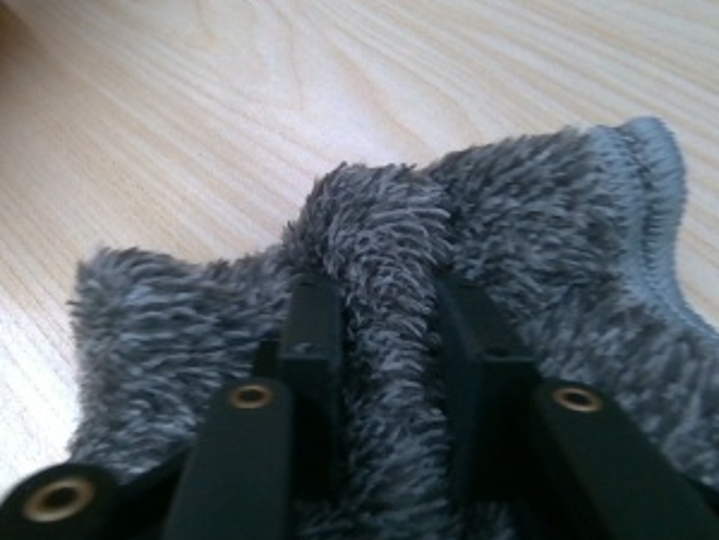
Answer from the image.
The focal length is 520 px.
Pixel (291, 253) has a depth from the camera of 3.8 in.
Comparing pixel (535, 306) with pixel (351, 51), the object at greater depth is pixel (351, 51).
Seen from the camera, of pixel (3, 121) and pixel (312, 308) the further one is pixel (3, 121).
